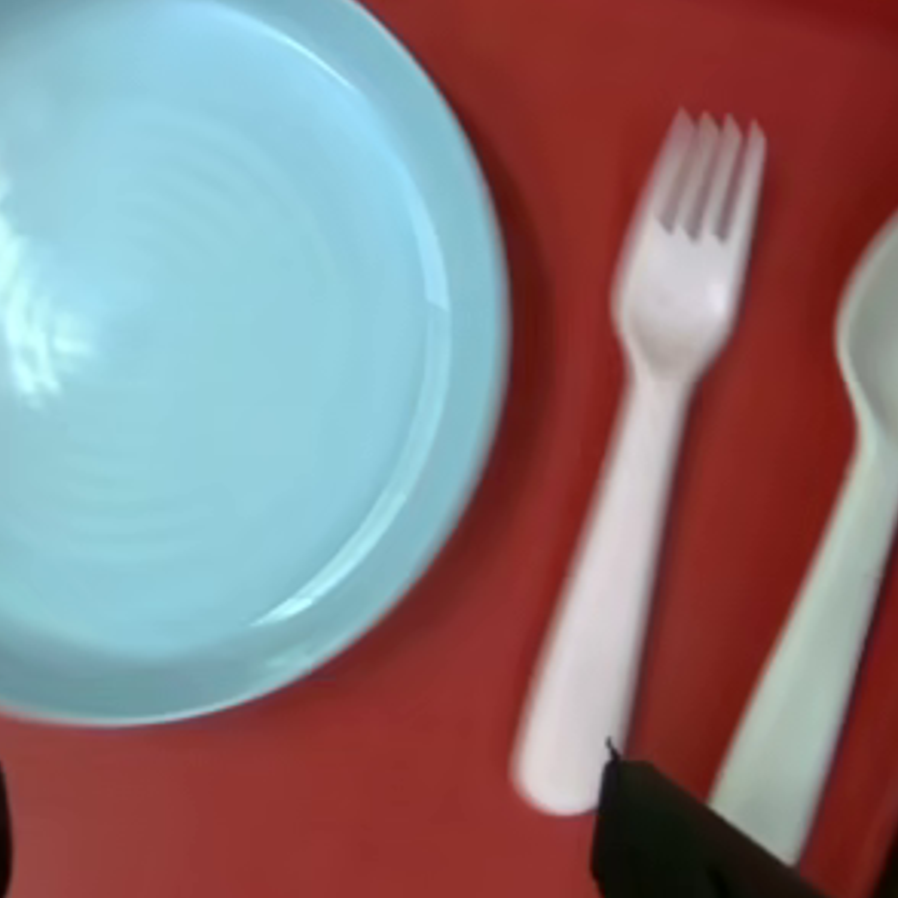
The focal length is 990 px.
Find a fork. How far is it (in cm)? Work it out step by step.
Pixel: (649, 474)
Endpoints: (546, 810), (717, 128)
Size in the image = √((717 - 546)² + (810 - 128)²) = 703 px
Real size ≈ 16.3 cm
Distance = focal length × real size / size in the image = 990 × 16.3 / 703 = 23.0 cm
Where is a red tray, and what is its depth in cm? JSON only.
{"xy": [251, 841], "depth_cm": 24.7}
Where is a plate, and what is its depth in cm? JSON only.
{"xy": [126, 322], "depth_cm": 24.9}
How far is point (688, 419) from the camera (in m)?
0.23
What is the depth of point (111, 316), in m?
0.25
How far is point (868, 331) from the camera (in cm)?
22.0
